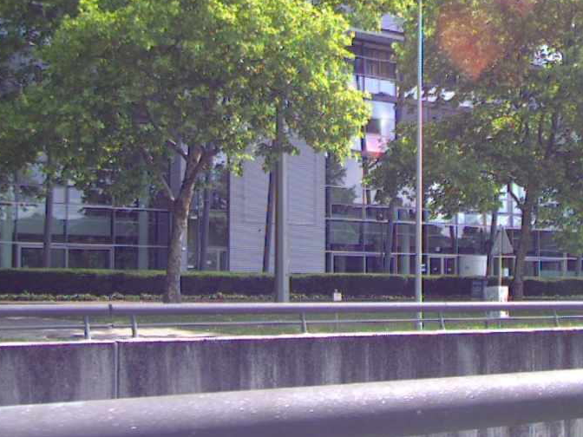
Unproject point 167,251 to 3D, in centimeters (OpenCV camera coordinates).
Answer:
(-703, 176, 4776)

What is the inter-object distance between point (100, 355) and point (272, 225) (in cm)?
3981

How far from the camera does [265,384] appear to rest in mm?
10824

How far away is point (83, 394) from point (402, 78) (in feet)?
89.6

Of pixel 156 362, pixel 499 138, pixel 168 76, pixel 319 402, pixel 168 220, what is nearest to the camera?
pixel 156 362

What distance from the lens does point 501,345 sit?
1299cm

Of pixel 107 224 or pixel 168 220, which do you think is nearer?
pixel 168 220

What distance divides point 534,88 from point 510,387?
747 inches

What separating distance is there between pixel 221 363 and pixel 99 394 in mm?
1603

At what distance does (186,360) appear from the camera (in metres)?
10.3

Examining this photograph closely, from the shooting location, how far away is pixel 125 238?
152 feet

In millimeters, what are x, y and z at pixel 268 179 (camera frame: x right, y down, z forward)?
(-1366, -2184, 49420)

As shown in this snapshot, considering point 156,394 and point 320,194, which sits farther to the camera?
point 320,194

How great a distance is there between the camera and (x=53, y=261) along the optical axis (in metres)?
32.3

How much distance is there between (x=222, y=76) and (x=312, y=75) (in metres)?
2.77

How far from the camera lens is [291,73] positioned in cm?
2228

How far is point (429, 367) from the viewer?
1222 cm

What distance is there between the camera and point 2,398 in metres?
9.11

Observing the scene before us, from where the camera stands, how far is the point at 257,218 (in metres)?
48.9

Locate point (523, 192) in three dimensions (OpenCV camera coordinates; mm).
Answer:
(9384, -1025, 35031)

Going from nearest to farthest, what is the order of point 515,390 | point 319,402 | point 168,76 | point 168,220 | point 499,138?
point 319,402 < point 515,390 < point 168,76 < point 499,138 < point 168,220

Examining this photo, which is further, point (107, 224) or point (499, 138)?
point (107, 224)

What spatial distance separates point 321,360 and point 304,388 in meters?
0.42
